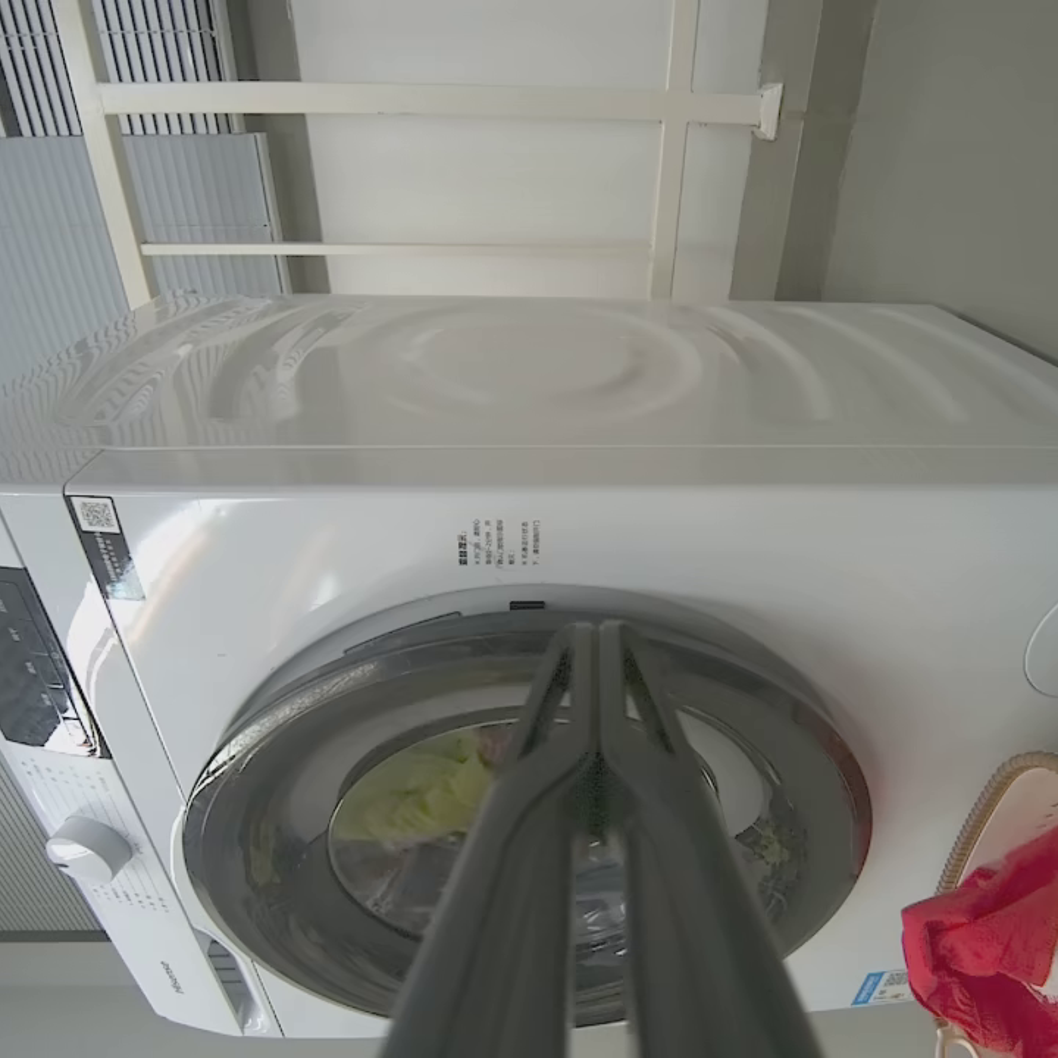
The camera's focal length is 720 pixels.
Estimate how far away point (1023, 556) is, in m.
0.396
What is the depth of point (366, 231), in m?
1.064
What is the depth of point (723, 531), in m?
0.385
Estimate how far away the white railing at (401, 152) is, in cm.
91.4
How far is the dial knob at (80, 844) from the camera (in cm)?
49.0
